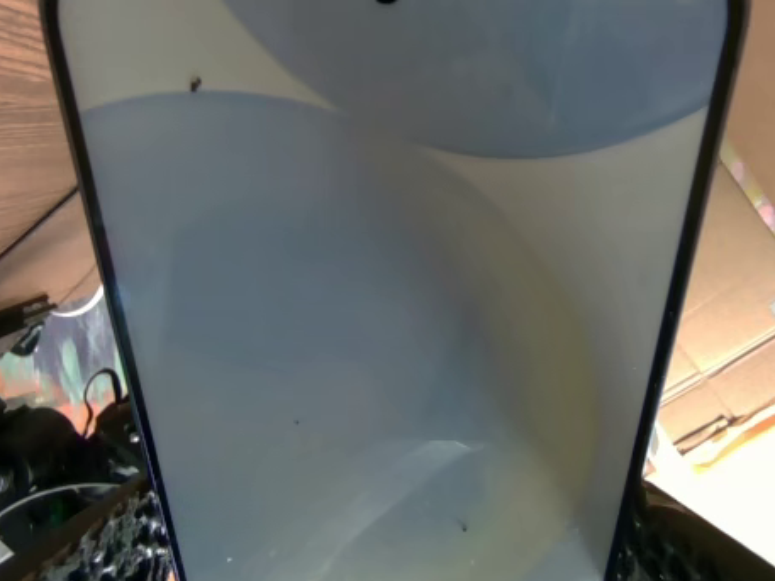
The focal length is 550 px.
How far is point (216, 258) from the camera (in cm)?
6.8
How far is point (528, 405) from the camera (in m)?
0.076
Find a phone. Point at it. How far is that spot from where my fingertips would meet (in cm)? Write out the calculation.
Where the fingertips would meet: pixel (397, 500), depth: about 9.5 cm
Phone: pixel (395, 178), depth: about 6.4 cm
Forward = object depth - fingertip depth = 6.4 - 9.5 = -3.1 cm
Right of the fingertips: about 0.0 cm
Down from the fingertips: about -4.8 cm
Distance = sqrt(forward^2 + right^2 + down^2) = sqrt((-3.1)^2 + 0.0^2 + (-4.8)^2) = 5.7 cm
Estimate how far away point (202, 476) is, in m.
0.082
